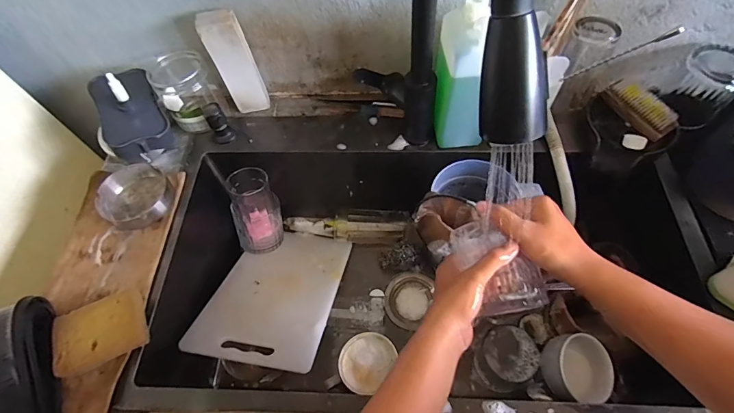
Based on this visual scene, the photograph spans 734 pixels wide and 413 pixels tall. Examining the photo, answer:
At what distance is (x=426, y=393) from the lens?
0.349 m

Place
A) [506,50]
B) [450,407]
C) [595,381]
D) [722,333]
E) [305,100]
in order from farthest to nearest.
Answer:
[305,100]
[595,381]
[450,407]
[722,333]
[506,50]

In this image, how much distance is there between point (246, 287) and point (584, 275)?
496 mm

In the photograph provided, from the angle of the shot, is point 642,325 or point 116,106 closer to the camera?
point 642,325

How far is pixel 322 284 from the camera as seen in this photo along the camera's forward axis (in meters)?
0.666

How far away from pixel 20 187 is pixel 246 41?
43.9 centimetres

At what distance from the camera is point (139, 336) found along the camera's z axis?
1.551 ft

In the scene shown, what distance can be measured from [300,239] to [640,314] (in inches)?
22.07

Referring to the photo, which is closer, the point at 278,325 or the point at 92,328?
the point at 92,328

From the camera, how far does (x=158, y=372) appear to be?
1.761ft

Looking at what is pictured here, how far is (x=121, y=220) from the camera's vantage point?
0.562 metres

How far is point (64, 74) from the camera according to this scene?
2.176 feet

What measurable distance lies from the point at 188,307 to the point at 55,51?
465 mm

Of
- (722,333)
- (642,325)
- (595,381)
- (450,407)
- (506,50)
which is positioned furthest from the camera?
(595,381)

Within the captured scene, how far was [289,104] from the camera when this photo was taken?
0.677 metres

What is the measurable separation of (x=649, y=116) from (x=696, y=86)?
0.081 metres

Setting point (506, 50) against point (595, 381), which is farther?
point (595, 381)

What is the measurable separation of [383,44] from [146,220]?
1.450ft

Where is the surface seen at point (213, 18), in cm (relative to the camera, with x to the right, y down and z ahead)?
(-20.7, -25.5, 52.4)

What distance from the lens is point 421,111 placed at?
1.922 feet

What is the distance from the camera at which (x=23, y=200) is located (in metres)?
0.635

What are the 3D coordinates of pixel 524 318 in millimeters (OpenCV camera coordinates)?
(254, 180, 625)

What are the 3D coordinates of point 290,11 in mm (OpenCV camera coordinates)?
(-109, -278, 553)
